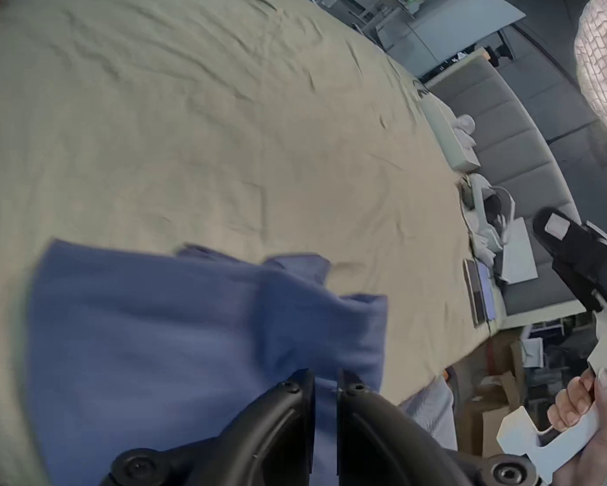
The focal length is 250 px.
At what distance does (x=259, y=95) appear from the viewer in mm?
287

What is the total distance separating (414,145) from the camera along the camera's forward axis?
0.55 metres

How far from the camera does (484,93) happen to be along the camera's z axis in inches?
29.63

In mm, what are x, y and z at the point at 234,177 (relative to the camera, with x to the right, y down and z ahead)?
(-66, -61, 227)

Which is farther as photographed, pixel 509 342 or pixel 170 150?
pixel 509 342

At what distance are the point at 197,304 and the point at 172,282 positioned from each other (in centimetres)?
2.3

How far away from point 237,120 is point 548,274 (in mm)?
933

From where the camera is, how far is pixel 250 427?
0.06 meters

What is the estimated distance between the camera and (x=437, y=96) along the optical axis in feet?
3.13

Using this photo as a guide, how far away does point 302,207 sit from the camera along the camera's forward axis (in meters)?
0.26

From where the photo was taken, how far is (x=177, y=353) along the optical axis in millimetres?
150

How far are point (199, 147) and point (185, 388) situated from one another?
202 mm

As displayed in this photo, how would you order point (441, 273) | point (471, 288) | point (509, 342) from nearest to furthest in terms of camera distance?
point (441, 273), point (471, 288), point (509, 342)

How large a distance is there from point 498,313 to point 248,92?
823 millimetres

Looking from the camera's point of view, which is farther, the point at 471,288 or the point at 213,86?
the point at 471,288

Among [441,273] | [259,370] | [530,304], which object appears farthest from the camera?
[530,304]

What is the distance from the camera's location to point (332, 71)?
43.9 centimetres

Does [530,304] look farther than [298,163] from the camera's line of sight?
Yes

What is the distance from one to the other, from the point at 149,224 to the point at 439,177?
0.65m

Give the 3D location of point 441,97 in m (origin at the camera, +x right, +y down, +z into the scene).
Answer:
(0.624, -0.711, 0.936)

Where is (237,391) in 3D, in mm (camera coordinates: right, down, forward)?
(-53, 109, 162)

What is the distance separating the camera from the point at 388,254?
0.33 metres

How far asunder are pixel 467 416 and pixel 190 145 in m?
1.70
